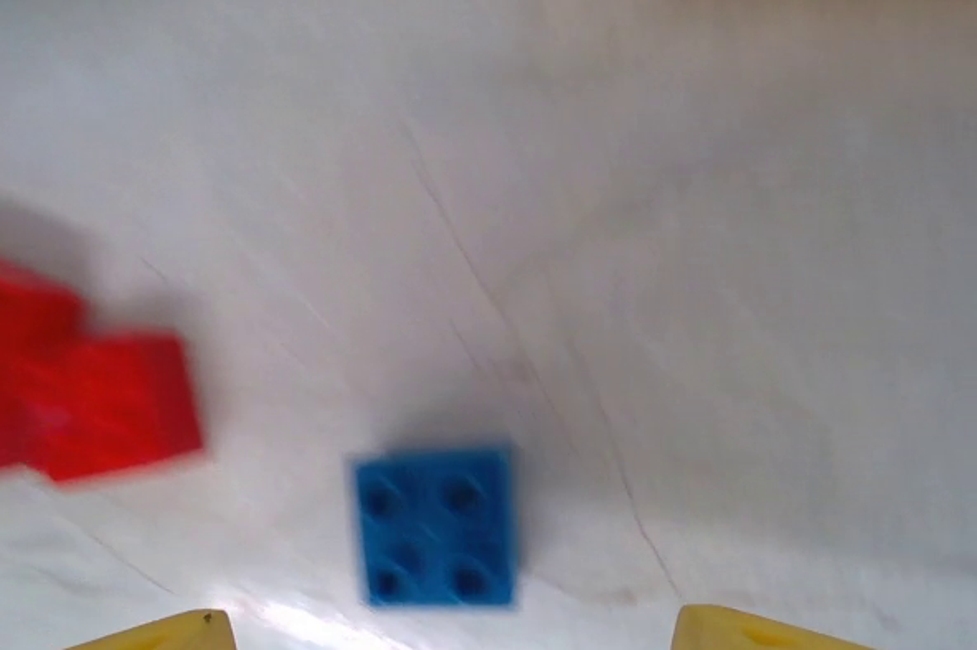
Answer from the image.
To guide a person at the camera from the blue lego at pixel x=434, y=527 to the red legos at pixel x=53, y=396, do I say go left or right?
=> Left
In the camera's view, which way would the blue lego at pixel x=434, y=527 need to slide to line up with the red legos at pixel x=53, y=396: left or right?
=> Left
